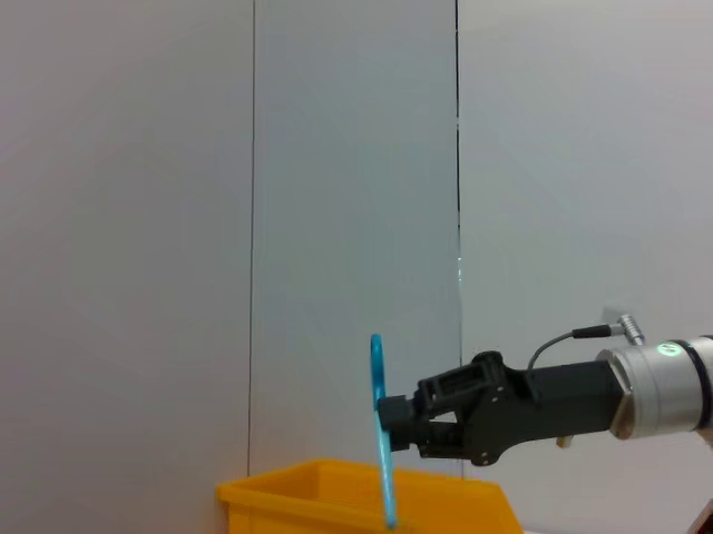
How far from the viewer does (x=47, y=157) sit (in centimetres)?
43.5

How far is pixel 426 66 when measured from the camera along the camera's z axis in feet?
2.827

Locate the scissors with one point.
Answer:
[379, 427]

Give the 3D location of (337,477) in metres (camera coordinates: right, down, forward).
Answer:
(-0.011, 0.194, 0.633)

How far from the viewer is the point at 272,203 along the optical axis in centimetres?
61.2

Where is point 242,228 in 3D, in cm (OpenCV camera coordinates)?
(-9.1, -3.5, 57.9)

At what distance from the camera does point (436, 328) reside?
857 millimetres

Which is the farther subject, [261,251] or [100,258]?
[261,251]

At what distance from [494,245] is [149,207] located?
1.687 feet

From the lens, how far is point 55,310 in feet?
1.440

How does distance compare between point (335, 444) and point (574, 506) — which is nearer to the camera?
point (335, 444)

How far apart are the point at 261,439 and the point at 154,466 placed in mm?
115

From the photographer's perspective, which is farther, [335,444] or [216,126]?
[335,444]

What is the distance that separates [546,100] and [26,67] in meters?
0.636

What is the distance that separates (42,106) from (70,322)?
0.139m

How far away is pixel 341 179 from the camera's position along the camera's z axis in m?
0.701

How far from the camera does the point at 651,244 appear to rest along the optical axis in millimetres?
792

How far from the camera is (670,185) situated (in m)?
0.786
